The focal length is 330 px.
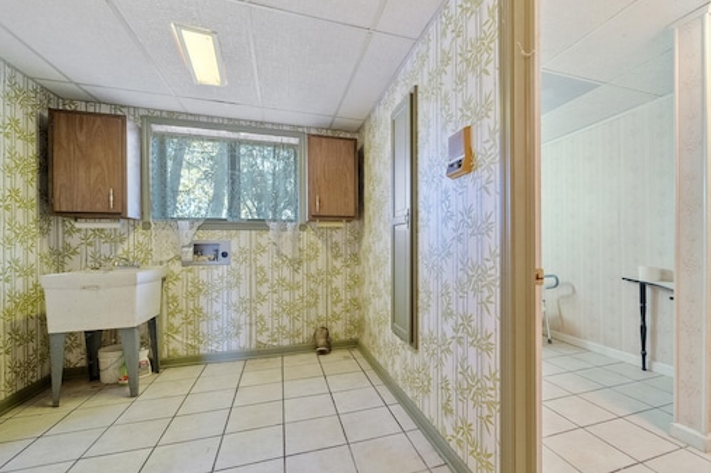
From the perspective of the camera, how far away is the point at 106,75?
8.39 ft

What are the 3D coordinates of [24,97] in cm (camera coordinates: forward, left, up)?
(266, 230, 97)

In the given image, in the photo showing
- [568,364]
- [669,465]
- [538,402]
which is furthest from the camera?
[568,364]

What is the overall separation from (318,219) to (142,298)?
1499 mm

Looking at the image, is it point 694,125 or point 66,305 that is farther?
point 66,305

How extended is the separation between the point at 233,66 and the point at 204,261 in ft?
5.62

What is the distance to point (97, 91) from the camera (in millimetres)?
2843

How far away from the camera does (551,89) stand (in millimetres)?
2510

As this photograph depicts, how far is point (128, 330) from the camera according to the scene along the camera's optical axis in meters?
2.51

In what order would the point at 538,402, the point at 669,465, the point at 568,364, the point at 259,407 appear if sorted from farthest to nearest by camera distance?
the point at 568,364 → the point at 259,407 → the point at 669,465 → the point at 538,402

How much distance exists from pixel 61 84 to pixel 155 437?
262cm

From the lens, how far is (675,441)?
151 centimetres

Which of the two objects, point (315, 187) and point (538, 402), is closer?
point (538, 402)

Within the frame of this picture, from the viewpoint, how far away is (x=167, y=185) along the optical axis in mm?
3133

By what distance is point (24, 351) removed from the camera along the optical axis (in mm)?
2544

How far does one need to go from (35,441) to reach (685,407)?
353 cm

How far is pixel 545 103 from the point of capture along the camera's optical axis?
274 cm

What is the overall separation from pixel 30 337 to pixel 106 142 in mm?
1533

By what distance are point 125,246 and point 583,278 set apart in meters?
4.42

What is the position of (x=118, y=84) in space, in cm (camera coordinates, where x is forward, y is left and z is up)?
(270, 171, 111)

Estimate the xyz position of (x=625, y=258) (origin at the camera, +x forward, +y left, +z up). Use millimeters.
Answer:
(2766, -2548, -211)

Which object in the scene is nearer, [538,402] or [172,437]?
[538,402]

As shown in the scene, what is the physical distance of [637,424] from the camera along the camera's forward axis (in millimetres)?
1685
